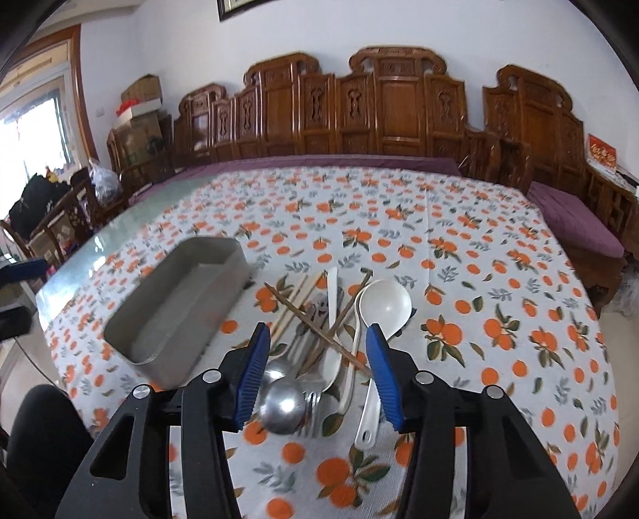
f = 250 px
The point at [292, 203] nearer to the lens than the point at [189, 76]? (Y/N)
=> Y
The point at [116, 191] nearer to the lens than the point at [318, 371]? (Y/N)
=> N
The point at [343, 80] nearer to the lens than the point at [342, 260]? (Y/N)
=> N
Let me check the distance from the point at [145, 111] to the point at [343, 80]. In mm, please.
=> 1598
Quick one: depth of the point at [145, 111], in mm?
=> 1323
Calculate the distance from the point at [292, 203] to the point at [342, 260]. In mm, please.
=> 237
